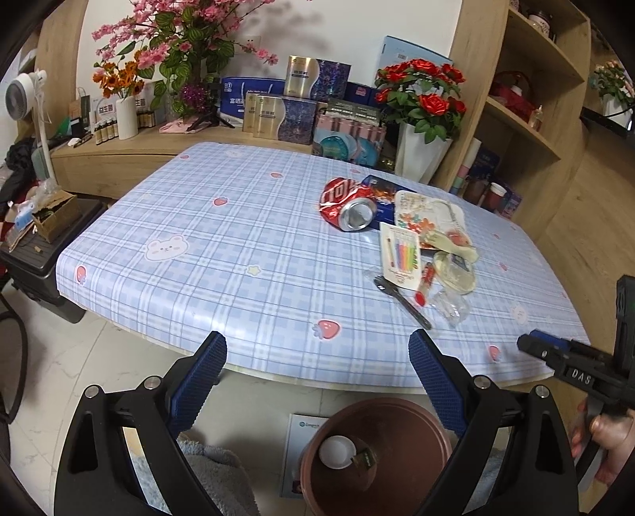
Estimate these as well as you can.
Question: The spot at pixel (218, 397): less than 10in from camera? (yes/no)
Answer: no

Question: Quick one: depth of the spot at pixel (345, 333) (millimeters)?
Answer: around 260mm

